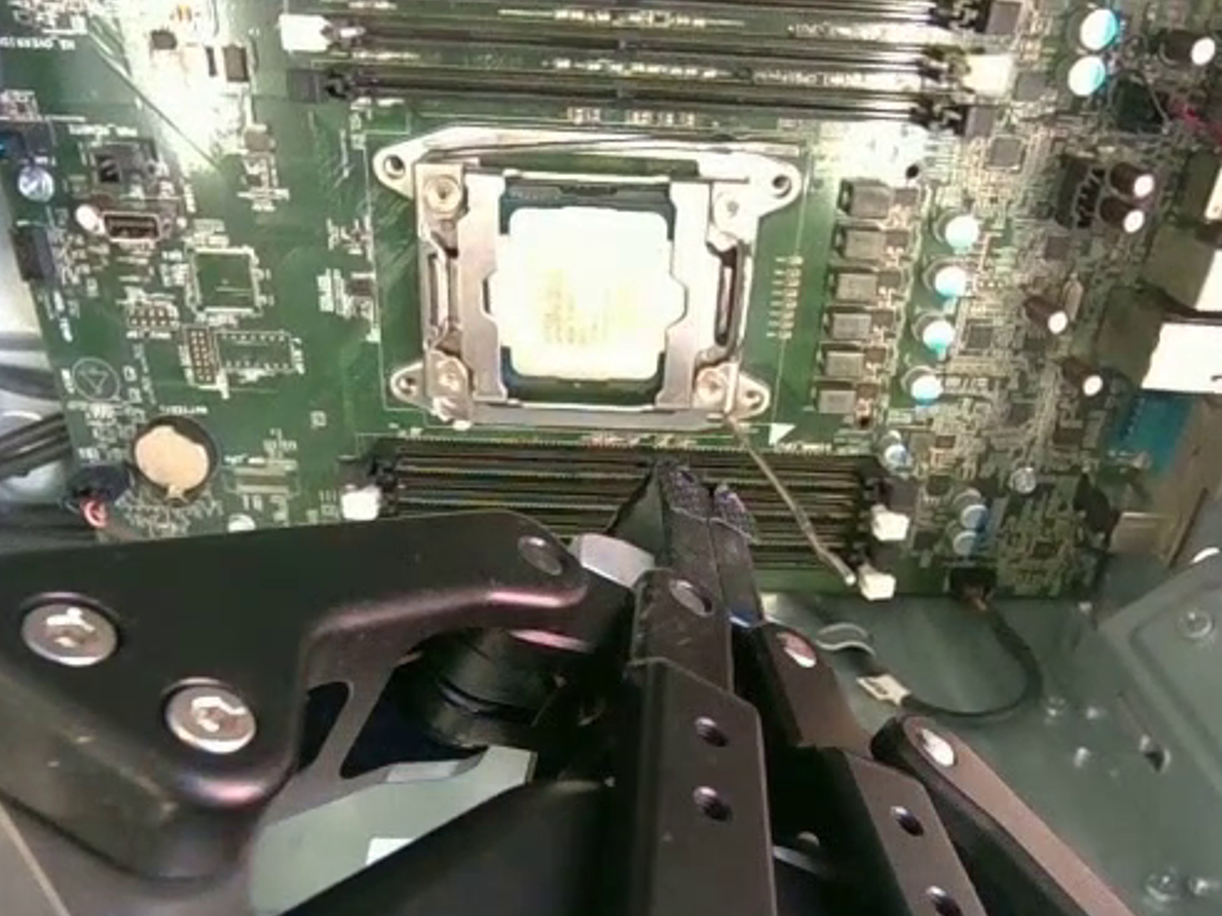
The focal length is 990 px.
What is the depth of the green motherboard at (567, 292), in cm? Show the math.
True span: about 28.8 cm
Edges: (36, 292), (1161, 292)
Apparent span = 1161 - 36 = 1125 px
Distance = focal length * true span / apparent span = 990 * 28.8 / 1125 = 25.3 cm
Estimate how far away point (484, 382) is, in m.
0.261
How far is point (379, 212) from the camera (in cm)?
24.3
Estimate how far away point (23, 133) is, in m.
0.232
